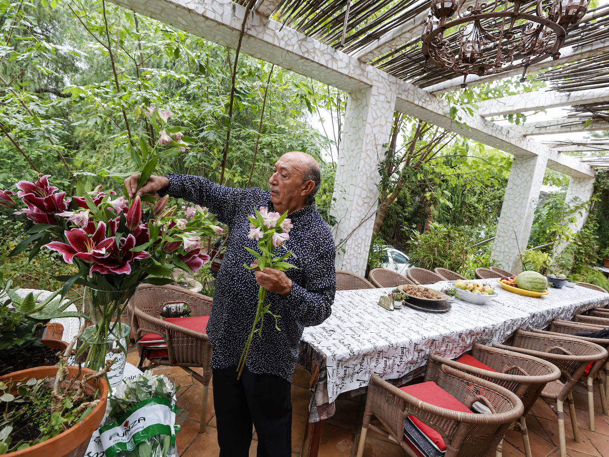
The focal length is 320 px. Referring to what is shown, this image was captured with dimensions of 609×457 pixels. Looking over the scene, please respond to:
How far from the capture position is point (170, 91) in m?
4.20

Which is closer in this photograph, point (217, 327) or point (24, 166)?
point (217, 327)

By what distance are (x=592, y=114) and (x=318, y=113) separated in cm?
347

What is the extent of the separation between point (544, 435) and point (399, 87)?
335 cm

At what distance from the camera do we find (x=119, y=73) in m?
2.59

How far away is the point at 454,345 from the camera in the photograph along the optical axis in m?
2.07

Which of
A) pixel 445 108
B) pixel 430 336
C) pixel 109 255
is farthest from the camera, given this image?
pixel 445 108

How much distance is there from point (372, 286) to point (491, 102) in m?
3.01

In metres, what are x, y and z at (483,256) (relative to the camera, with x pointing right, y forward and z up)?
(3.29, 5.72, -0.52)

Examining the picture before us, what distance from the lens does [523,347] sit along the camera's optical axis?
253 centimetres

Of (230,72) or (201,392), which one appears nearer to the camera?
(201,392)

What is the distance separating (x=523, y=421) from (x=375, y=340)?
1.12m

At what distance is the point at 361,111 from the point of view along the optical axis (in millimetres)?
3332

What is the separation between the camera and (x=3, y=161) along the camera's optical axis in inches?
151

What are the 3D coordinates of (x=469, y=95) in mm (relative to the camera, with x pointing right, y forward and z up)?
(1661, 3137, 1342)

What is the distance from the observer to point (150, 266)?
792 millimetres

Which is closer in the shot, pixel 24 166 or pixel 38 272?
pixel 38 272

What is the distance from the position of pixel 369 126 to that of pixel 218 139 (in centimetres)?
152

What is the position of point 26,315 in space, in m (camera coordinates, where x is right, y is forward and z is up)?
(-0.67, 0.80, -0.21)

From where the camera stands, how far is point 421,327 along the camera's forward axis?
203 cm

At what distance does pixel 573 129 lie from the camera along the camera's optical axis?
4120mm

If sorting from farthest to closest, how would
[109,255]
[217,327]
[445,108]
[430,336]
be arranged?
1. [445,108]
2. [430,336]
3. [217,327]
4. [109,255]

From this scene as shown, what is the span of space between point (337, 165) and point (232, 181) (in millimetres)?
1398
